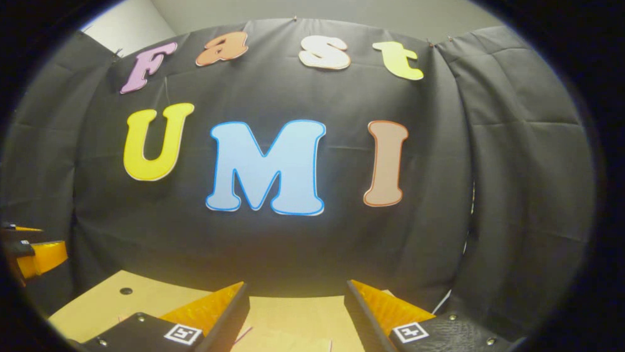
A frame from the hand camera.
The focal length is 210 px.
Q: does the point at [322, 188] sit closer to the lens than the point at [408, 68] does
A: Yes
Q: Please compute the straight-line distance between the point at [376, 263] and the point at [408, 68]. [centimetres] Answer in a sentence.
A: That's roughly 91.7 cm.
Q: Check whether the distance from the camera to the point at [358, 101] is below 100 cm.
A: Yes
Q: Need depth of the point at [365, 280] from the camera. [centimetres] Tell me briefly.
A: Approximately 61.4 cm.
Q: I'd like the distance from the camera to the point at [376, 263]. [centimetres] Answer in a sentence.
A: Its depth is about 61.4 cm.
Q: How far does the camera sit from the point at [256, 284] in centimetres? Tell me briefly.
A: Somewhere near 57.8 cm.
